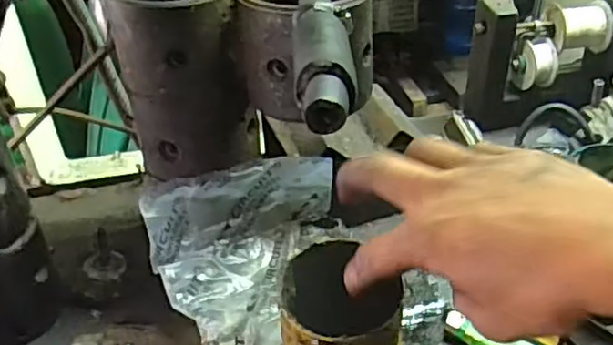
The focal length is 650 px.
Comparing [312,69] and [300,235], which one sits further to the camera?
[300,235]

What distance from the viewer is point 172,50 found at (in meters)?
0.436

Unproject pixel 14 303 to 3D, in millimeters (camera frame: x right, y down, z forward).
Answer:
(-204, 92, 482)

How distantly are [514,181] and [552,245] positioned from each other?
0.042m

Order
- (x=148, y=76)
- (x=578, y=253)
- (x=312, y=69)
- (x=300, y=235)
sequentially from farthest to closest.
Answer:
(x=300, y=235) > (x=148, y=76) > (x=312, y=69) > (x=578, y=253)

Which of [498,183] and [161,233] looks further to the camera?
[161,233]

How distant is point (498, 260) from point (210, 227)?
0.280 metres

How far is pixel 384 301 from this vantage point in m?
0.354

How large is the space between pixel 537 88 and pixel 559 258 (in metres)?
0.492

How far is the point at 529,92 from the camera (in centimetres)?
70.0

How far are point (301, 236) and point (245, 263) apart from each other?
0.054 m

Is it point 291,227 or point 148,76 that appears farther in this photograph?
point 291,227

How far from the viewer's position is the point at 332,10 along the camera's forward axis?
355 mm

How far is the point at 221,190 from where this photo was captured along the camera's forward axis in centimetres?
48.1

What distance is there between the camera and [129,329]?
1.620 feet

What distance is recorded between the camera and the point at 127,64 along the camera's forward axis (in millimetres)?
455

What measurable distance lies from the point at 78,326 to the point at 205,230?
0.403 feet

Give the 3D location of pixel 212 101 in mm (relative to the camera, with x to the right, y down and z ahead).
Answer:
(-64, -49, 458)

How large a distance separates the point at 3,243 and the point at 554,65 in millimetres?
529

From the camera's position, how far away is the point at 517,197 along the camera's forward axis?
27.0cm

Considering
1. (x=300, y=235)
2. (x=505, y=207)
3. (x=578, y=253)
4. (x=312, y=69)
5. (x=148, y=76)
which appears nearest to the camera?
(x=578, y=253)

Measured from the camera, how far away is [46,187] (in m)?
0.639

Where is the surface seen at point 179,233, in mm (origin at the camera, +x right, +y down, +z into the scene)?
(-91, 44, 485)
